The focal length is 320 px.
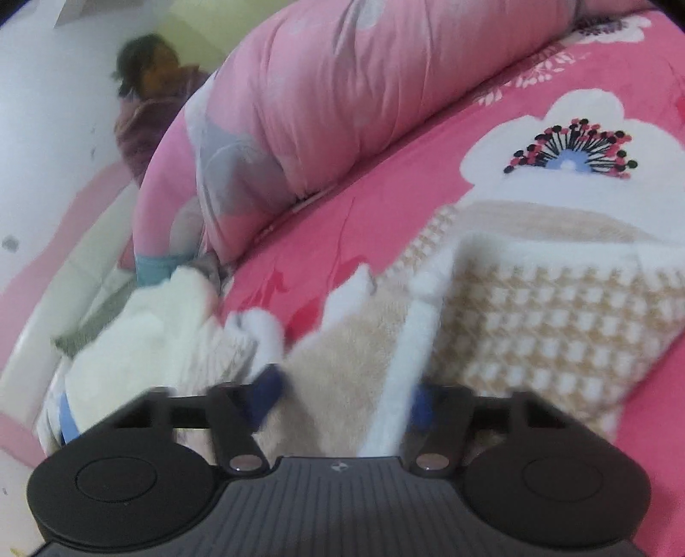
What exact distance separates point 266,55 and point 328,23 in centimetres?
10.3

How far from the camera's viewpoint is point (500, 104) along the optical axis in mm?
298

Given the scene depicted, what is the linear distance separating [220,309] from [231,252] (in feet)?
0.358

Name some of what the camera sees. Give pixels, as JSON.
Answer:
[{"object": "checked sweater", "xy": [535, 317]}]

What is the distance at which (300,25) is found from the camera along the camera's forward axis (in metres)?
0.331

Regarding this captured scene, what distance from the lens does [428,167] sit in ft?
1.068

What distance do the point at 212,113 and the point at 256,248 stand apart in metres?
0.250

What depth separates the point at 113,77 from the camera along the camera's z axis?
118.8cm

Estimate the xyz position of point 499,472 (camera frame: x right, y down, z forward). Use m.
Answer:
(0.031, 0.035, 0.050)

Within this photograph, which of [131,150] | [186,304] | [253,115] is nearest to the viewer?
[253,115]

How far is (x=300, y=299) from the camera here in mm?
354

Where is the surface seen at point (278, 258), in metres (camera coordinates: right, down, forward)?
(-0.092, -0.052, 0.466)

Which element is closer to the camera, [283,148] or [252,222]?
[283,148]

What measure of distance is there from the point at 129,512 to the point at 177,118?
0.581 meters

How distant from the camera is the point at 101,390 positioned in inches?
16.33

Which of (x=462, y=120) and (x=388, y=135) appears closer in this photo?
(x=462, y=120)

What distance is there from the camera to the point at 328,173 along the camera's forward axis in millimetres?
436

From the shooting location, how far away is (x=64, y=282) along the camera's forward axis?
2.764ft
